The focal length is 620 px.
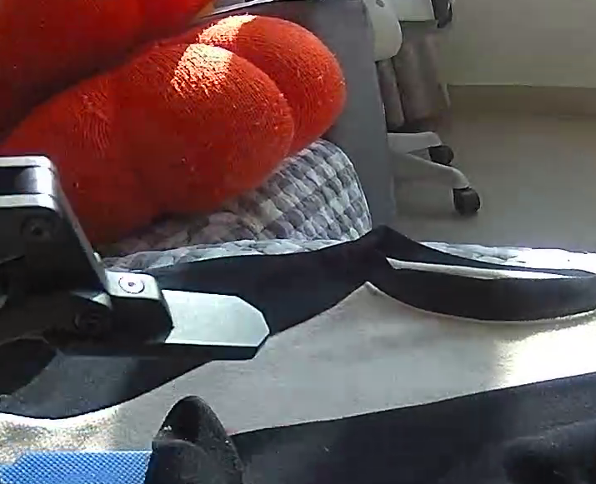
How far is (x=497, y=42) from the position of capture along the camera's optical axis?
197.3cm

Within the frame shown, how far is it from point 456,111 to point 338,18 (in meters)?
1.450

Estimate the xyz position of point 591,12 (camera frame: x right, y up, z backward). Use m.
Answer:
(0.967, 0.785, -1.779)

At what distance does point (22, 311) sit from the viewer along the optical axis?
0.111 m

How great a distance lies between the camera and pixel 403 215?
1.381 metres

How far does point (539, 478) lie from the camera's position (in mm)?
171

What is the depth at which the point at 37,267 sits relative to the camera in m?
0.110

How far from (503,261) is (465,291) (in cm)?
7.1

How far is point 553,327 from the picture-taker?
0.244m

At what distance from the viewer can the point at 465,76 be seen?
6.813 ft

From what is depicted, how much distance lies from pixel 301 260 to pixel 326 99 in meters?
0.208

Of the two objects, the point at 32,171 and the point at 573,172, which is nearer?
the point at 32,171

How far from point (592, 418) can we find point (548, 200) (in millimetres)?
1272

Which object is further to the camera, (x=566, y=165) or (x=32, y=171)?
(x=566, y=165)

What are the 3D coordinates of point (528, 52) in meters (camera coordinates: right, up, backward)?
(0.786, 0.663, -1.941)

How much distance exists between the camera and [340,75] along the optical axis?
523 millimetres

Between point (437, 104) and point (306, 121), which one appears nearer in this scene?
point (306, 121)

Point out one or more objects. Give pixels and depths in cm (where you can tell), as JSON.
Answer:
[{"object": "garment", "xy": [200, 456]}, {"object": "big orange-red knitted cushion", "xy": [163, 91], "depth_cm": 42.0}]
